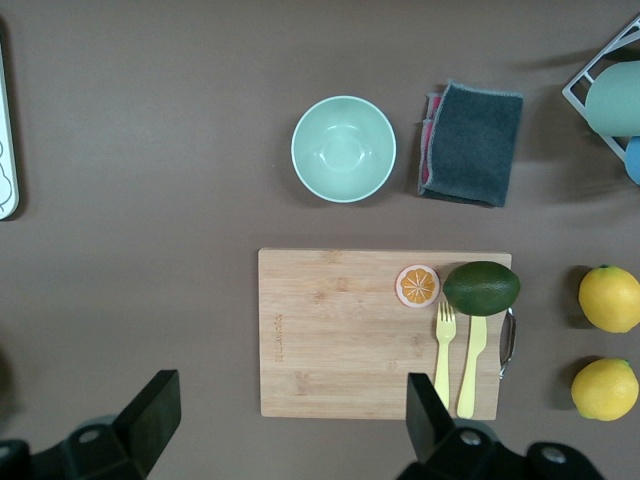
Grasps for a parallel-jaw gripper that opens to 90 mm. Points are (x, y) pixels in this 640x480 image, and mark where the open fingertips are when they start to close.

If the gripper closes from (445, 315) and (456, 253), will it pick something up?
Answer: No

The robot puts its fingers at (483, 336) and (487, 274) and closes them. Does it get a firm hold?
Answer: No

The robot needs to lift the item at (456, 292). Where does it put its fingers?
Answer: [[476, 319], [480, 253]]

